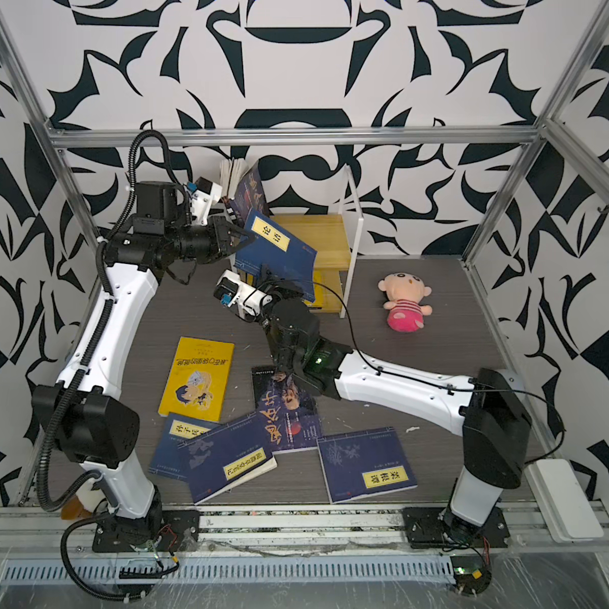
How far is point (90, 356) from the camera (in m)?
0.466
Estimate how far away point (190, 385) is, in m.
0.943
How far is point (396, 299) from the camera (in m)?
1.073
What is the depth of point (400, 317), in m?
1.020
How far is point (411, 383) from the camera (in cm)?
51.5
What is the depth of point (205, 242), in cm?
66.1
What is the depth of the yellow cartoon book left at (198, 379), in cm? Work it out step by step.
Opposite edges: (168, 374), (227, 384)
True span ≈ 15.0 cm
Span in pixels = √((227 - 168)² + (384 - 374)²) = 60 px
Focal length ≈ 380 px
Distance = focal length × true span / span in pixels = 380 × 15.0 / 60 = 95.0 cm
